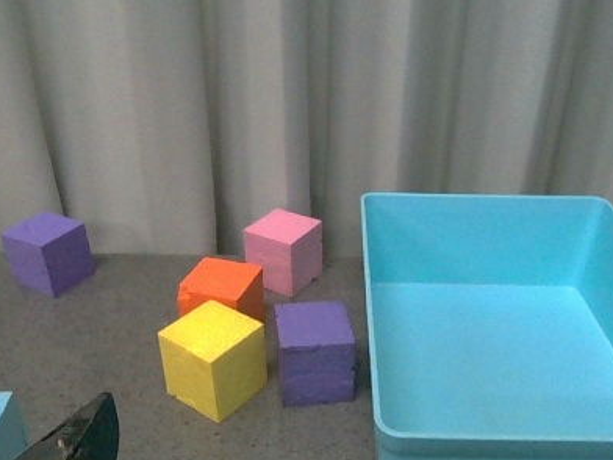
<question>Compared with the jaws, is the yellow cube on the left or the right?</question>
<answer>Left</answer>
<question>What is the projected distance from the fingertips to the yellow cube along the approach direction?</question>
<answer>Approx. 0.289 meters</answer>
